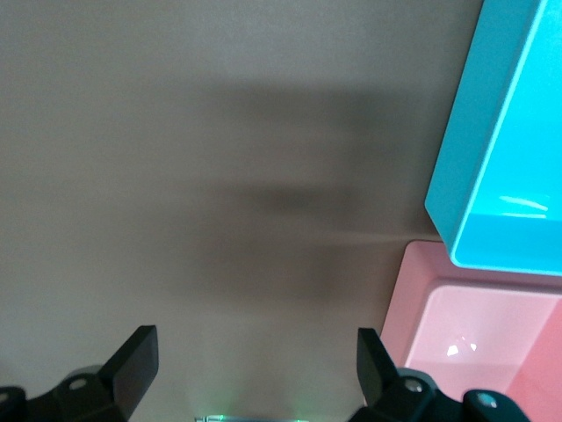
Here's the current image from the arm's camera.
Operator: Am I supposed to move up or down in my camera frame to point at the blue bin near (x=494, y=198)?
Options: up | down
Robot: up
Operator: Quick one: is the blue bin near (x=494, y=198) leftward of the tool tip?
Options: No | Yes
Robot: No
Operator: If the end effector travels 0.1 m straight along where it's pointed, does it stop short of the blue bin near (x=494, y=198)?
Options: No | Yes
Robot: Yes
